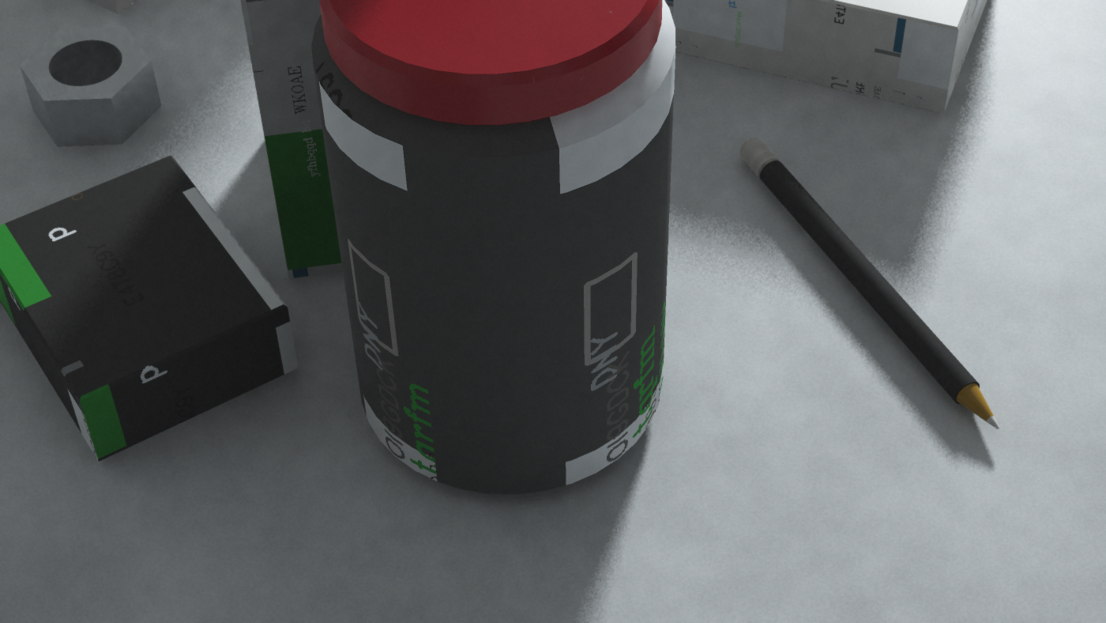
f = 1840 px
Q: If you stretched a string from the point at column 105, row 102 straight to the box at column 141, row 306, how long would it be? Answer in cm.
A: Best guess: 10.7 centimetres.
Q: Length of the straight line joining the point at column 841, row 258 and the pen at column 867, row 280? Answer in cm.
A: About 1.3 centimetres apart.
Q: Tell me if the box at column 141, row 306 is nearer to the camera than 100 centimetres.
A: Yep
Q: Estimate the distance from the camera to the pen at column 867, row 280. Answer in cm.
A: About 56.2 centimetres.
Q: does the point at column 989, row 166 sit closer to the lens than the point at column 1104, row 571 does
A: Nope
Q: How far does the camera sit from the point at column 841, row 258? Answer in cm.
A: The point at column 841, row 258 sits about 57.0 centimetres away.
